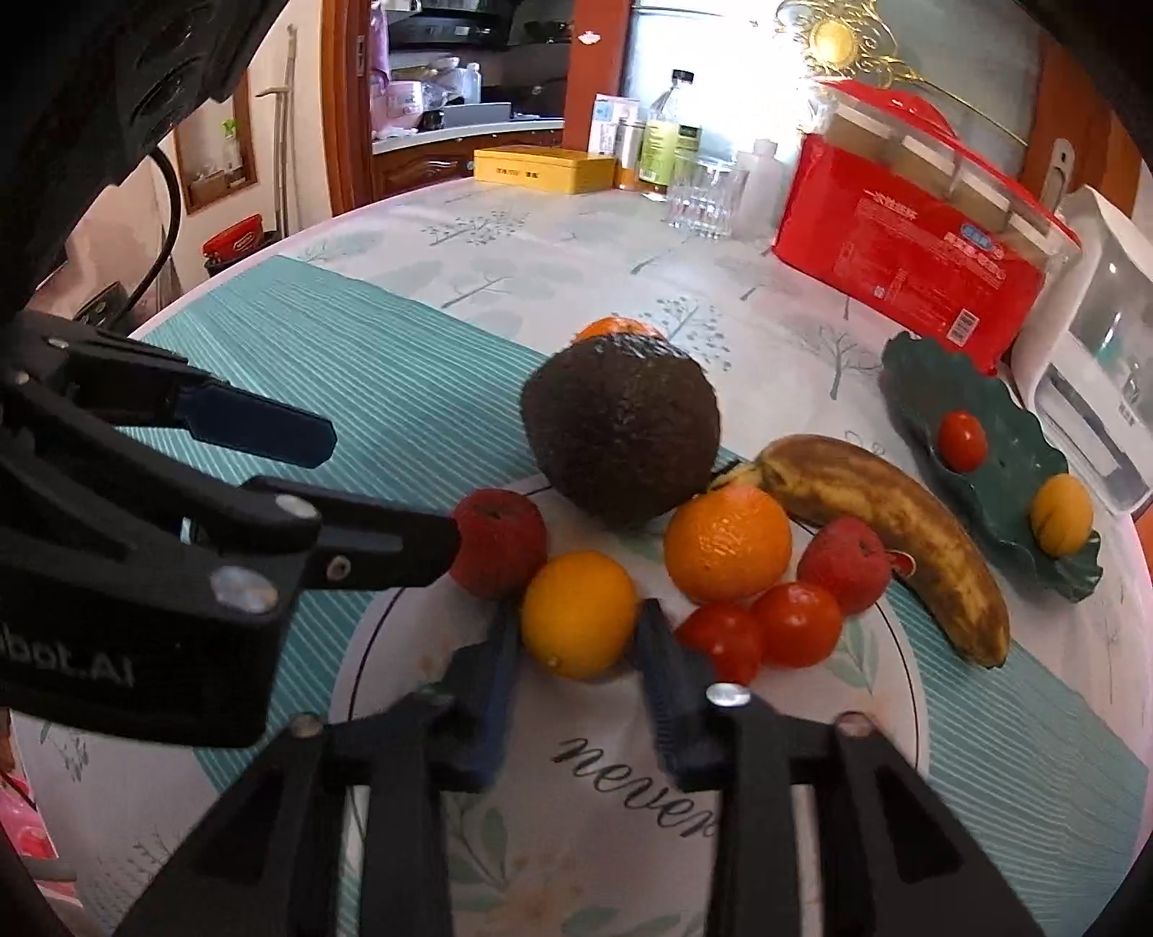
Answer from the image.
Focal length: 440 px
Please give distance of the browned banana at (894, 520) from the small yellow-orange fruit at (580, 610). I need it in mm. about 125 mm
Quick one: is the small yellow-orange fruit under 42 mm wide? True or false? true
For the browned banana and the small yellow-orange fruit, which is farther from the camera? the browned banana
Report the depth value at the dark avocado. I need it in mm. about 121 mm
